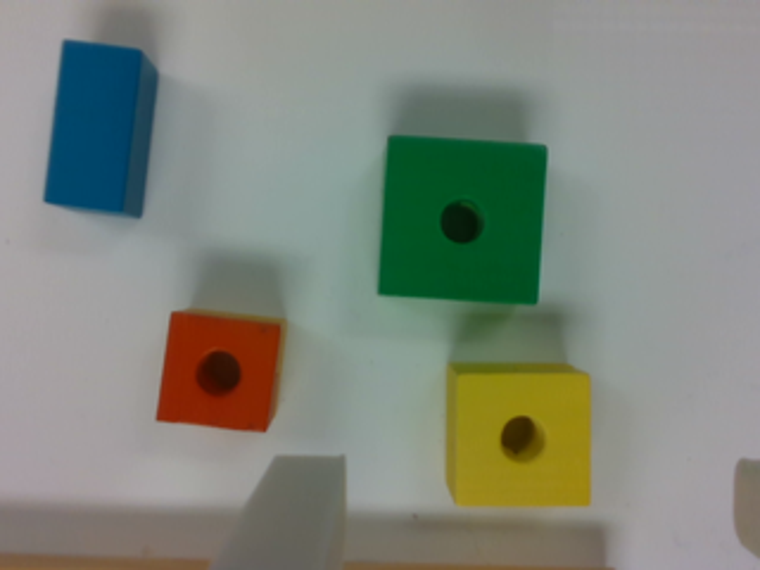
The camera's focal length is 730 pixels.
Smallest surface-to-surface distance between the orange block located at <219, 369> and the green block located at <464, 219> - 4 cm
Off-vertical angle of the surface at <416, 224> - 89 degrees
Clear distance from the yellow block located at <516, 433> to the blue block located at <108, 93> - 13 cm
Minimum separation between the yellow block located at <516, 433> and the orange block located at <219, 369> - 6 cm
